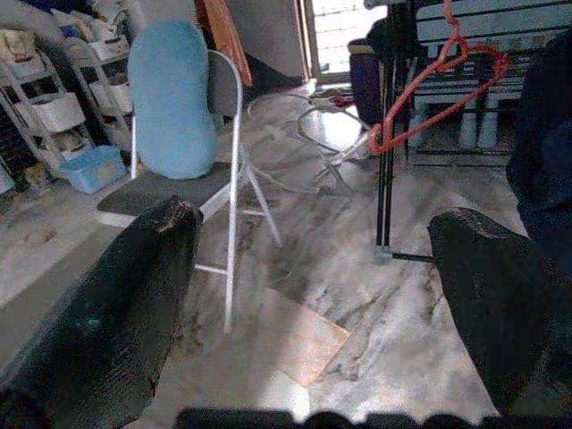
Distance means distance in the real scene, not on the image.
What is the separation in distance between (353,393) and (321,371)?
3.72 inches

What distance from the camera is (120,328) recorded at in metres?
0.062

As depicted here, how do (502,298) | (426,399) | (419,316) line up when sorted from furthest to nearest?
1. (419,316)
2. (426,399)
3. (502,298)

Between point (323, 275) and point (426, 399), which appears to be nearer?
point (426, 399)

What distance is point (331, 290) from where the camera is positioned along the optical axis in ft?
3.664

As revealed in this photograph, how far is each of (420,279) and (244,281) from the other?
1.834 ft

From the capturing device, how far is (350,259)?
121.2 cm

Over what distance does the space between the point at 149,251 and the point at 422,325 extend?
1.017 metres

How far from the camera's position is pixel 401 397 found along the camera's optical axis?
0.820m

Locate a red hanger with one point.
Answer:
(437, 80)

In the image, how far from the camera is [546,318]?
2.41 inches

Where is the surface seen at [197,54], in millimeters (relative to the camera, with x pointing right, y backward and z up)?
(-233, -923, 402)

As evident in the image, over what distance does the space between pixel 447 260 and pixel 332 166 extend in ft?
4.431

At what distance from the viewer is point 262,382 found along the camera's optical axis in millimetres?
900

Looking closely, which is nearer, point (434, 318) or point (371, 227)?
point (434, 318)

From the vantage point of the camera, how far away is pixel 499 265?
2.87 inches

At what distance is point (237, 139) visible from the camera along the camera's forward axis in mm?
985

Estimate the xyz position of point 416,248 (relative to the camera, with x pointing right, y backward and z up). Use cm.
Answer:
(42.9, -120.6, -12.3)
